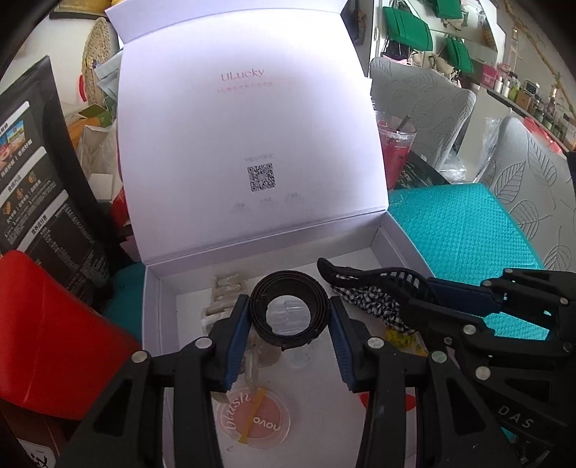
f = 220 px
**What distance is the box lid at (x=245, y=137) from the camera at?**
Roughly 14.7cm

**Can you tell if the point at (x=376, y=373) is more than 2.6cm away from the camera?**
Yes

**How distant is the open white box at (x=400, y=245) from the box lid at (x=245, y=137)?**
Roughly 15.7cm

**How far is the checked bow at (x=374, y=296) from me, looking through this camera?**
Roughly 16.0cm

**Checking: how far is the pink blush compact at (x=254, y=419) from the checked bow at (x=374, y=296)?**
Roughly 13.1cm

